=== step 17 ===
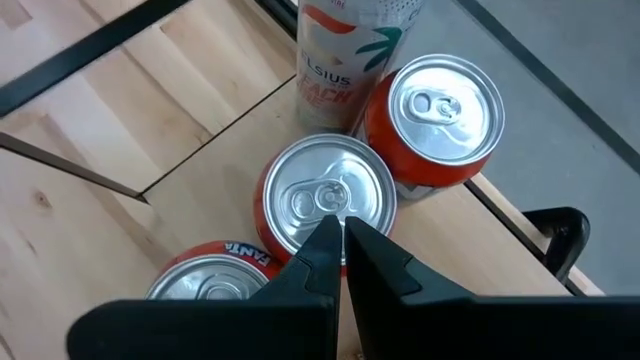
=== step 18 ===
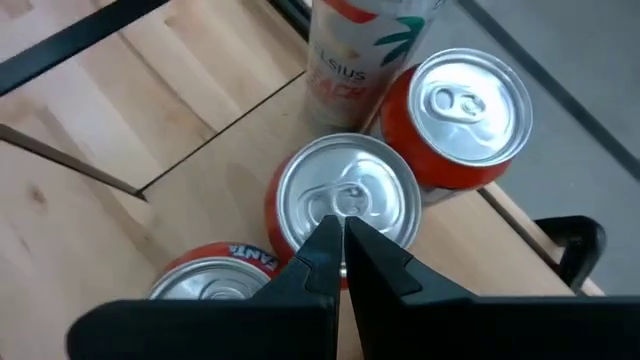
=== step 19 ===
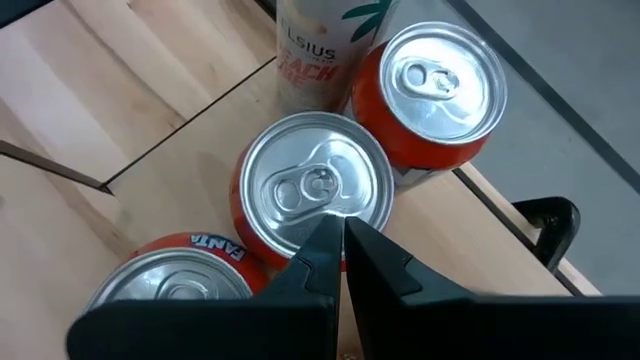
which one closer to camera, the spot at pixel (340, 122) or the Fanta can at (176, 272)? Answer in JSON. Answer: {"estimate": "Fanta can at (176, 272)"}
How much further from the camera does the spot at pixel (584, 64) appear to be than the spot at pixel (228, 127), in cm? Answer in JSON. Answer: {"estimate_cm": 115.2}
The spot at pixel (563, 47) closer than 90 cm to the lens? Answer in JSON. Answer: {"estimate": false}
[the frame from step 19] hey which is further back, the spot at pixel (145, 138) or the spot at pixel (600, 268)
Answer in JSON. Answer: {"estimate": "spot at pixel (600, 268)"}
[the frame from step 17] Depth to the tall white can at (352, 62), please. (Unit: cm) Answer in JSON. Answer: {"estimate_cm": 15.4}
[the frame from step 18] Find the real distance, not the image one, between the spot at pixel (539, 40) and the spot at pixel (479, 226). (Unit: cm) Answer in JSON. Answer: {"estimate_cm": 151.2}
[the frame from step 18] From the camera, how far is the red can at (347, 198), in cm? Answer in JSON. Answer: {"estimate_cm": 12.0}
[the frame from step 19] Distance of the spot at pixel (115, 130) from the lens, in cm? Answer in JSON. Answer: {"estimate_cm": 27.4}
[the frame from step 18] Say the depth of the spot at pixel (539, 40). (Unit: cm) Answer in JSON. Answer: {"estimate_cm": 136.4}
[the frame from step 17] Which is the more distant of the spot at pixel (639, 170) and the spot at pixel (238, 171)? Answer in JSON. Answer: {"estimate": "spot at pixel (639, 170)"}
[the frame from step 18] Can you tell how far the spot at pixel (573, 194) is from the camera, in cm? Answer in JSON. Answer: {"estimate_cm": 120.2}
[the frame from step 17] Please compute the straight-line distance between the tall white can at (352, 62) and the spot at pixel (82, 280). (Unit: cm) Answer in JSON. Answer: {"estimate_cm": 28.0}
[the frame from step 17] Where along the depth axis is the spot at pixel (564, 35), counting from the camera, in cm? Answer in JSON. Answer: {"estimate_cm": 137.5}
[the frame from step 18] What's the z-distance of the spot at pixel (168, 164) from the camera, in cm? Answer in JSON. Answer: {"estimate_cm": 28.7}
